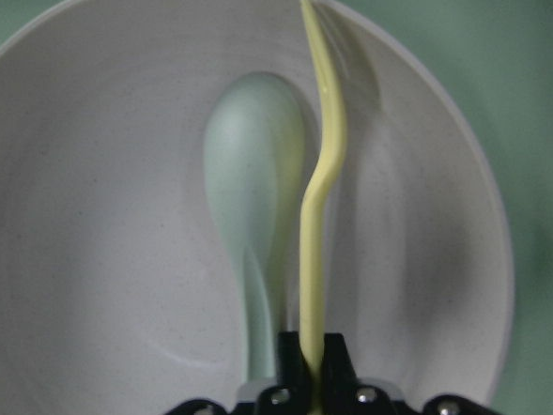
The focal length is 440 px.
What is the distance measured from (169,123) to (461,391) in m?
0.134

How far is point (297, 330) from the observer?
16.1 cm

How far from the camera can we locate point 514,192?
0.501 ft

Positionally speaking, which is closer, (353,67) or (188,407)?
(188,407)

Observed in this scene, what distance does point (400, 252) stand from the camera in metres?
0.155

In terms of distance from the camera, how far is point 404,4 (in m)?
0.151

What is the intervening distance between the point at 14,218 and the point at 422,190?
0.149 meters

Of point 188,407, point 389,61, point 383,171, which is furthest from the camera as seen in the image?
point 383,171

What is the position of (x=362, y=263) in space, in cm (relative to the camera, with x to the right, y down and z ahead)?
(3.1, 2.0, 15.8)

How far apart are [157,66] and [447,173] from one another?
4.14 inches

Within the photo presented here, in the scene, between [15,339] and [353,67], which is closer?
[353,67]

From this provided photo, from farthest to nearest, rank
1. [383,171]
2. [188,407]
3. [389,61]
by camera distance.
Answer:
[383,171] → [389,61] → [188,407]

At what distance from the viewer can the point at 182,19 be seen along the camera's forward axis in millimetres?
143

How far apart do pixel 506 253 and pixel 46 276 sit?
162 mm

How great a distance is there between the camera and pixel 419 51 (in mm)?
152

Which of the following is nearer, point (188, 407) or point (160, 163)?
point (188, 407)

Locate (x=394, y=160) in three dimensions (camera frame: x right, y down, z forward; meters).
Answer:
(0.041, -0.016, 0.151)

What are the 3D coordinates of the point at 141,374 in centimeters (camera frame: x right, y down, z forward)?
(-5.2, 6.4, 16.8)

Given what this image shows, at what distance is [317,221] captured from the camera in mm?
147

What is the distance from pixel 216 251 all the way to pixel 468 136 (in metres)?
0.093

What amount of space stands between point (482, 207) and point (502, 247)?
0.013 metres

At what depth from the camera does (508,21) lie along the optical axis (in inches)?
5.81

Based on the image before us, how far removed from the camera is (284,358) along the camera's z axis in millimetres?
139
